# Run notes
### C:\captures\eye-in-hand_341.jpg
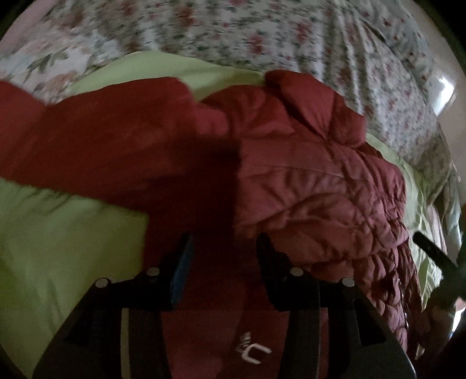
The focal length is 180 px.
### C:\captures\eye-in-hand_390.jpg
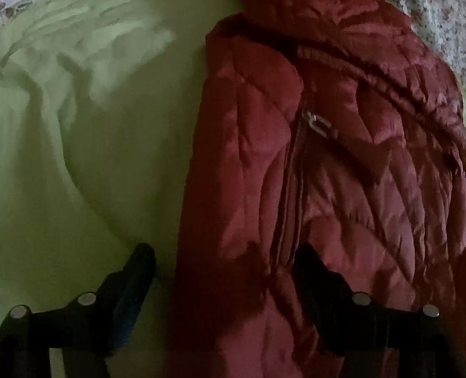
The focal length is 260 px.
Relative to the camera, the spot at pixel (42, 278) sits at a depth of 0.114 metres.
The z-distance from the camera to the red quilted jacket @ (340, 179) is 0.181 metres.
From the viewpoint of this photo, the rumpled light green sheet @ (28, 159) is 0.135 metres away.
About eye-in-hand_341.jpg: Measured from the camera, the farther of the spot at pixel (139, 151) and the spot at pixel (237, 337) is the spot at pixel (139, 151).
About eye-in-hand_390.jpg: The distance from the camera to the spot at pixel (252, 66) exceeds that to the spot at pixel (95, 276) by 0.073 metres.
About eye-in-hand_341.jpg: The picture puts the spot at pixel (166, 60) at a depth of 0.263 metres.
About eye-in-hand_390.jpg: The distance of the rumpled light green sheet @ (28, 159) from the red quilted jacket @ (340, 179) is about 0.227 metres.
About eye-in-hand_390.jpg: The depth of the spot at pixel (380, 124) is 0.226 metres.
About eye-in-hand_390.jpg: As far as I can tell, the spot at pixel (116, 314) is 0.070 metres from the camera.
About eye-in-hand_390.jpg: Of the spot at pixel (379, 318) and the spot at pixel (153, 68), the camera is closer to the spot at pixel (379, 318).
